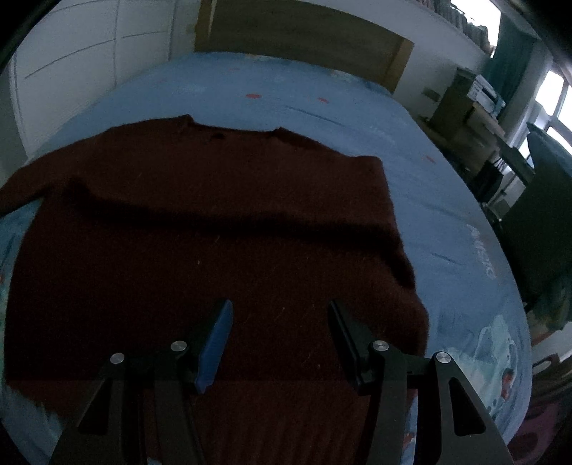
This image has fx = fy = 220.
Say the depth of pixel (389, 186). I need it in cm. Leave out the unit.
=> 34
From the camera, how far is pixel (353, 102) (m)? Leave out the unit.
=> 0.67
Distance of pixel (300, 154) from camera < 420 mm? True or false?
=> True
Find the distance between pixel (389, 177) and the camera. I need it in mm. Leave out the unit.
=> 362
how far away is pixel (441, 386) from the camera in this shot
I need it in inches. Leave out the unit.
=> 2
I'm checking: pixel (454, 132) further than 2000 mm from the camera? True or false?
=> False
